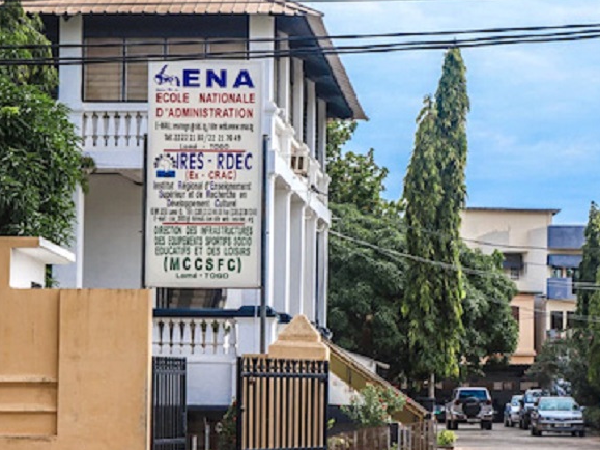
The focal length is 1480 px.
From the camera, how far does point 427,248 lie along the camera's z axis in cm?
4598

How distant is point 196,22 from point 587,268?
40.6m

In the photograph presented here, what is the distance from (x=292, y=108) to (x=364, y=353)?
74.9 ft

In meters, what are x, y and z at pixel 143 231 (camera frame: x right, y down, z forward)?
(-2.18, 0.09, 20.65)

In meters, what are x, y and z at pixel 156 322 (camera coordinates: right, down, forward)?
(-2.58, 1.77, 26.70)

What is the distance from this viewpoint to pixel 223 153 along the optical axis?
806 inches

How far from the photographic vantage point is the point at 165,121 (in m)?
20.5

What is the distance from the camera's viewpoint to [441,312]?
4690 centimetres

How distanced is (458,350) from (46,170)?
27.7 m

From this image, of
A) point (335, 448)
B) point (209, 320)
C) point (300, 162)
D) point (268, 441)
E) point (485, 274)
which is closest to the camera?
point (268, 441)

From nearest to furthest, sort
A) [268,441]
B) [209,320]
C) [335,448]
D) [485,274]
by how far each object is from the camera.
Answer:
[268,441] → [335,448] → [209,320] → [485,274]

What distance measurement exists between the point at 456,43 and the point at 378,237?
114 feet

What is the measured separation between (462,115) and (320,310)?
10.8 m

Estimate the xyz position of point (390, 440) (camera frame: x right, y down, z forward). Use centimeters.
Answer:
(173, 412, 2841)

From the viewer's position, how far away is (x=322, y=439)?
18.4 meters

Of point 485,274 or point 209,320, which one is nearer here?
point 209,320

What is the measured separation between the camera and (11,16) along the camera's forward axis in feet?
84.7

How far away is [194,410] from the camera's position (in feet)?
87.4

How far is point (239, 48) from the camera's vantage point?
1133 inches

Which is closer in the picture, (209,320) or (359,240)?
(209,320)

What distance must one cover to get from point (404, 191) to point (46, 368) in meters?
29.3

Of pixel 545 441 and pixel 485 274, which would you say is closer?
pixel 545 441

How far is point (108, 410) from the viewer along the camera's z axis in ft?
58.5
